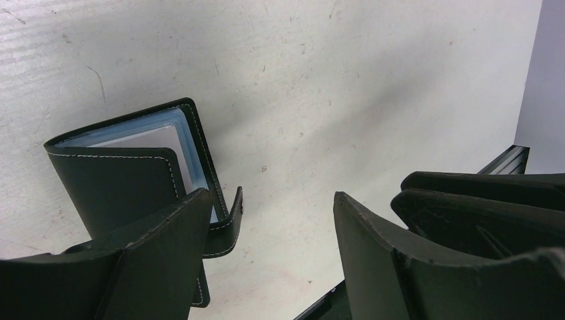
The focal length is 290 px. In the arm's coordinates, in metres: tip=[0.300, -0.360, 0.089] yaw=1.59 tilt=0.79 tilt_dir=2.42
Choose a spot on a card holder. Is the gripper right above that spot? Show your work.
Card holder: at (122, 181)
Where the gripper would land: (215, 157)
Gap right in the image ≈ -0.063 m
Gap up in the image ≈ 0.009 m (as if seen from straight overhead; perspective puts the point's pixel below the landing spot)
Image right, in the arm's axes = (cos(yaw), sin(yaw)) = (cos(1.59), sin(1.59)) = (-0.019, 1.000)
Image up, in the arm's axes = (-sin(yaw), cos(yaw)) = (-1.000, -0.019)
Move = gap right · image right + gap up · image up = -0.063 · (-0.019, 1.000) + 0.009 · (-1.000, -0.019) = (-0.008, -0.063) m
Goal = tip + move = (0.300, -0.360) + (-0.008, -0.063) = (0.292, -0.423) m
Length of the move = √((-0.008)² + (-0.063)²) = 0.064 m
Lined up (within 0.02 m)? 0.064 ≥ 0.02, so no
